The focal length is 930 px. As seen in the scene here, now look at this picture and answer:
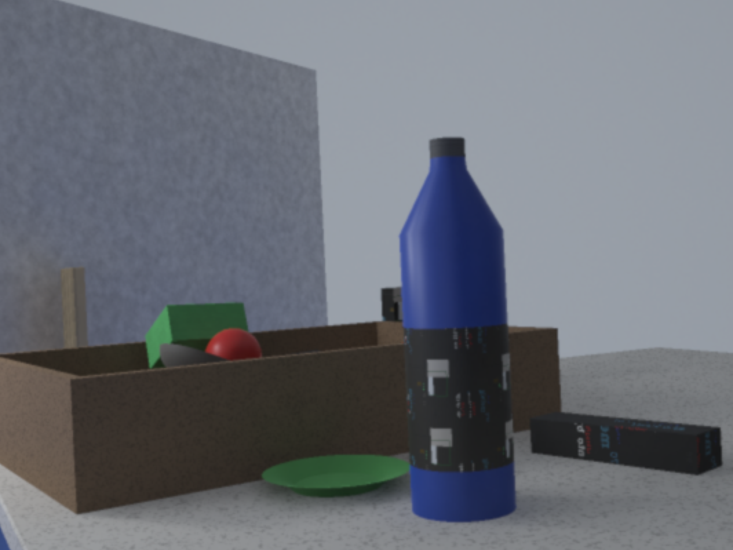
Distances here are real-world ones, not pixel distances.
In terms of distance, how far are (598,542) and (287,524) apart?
0.250m

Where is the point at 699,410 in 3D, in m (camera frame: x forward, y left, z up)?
(1.209, -0.435, -0.177)

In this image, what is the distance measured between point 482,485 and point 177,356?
16.74 inches

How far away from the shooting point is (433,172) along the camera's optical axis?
77.2cm

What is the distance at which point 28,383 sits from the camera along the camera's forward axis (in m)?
0.958

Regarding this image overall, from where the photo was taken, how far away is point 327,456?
95.3cm

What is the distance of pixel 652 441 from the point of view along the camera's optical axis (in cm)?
88.7

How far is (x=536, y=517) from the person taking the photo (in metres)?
0.744

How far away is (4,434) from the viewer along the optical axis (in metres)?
1.057

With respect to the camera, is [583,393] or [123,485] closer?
[123,485]

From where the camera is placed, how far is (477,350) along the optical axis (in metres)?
0.742

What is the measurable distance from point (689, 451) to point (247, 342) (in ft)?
1.757

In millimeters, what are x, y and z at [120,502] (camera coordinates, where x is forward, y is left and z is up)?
(853, 223, -207)

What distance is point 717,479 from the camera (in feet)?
2.752

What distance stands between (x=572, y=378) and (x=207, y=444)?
0.858 metres

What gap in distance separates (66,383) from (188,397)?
0.112 meters

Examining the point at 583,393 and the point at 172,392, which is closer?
the point at 172,392

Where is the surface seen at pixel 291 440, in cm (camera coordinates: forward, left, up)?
(95.0, 7.6, -16.8)

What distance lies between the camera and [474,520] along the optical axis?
2.432ft

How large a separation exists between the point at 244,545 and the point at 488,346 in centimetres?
24.4
